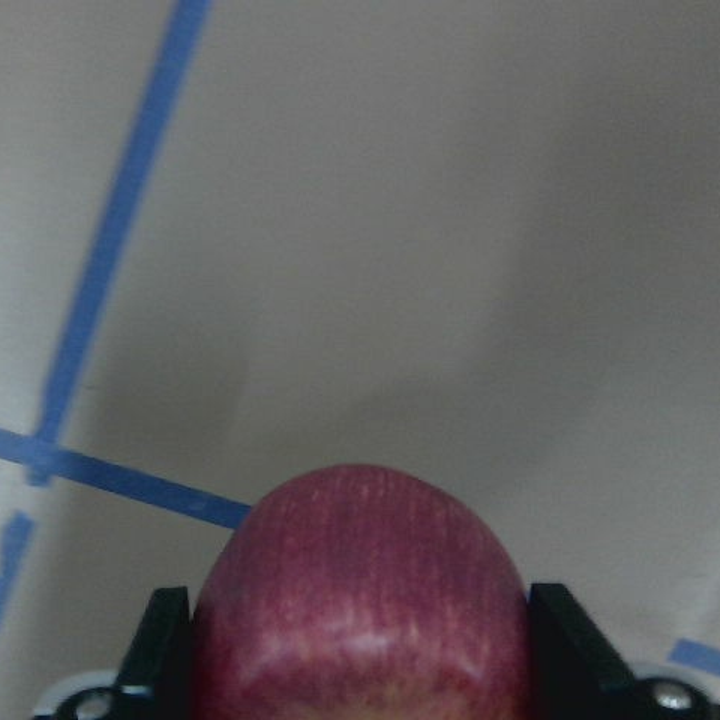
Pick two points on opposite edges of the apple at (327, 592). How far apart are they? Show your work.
Physical size ≈ 6.9 cm
Endpoints: (201, 592), (524, 592)
Apparent size = 524 - 201 = 323 px
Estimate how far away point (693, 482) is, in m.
0.241
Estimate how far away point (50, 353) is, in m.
0.225
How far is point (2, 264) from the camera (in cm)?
21.9
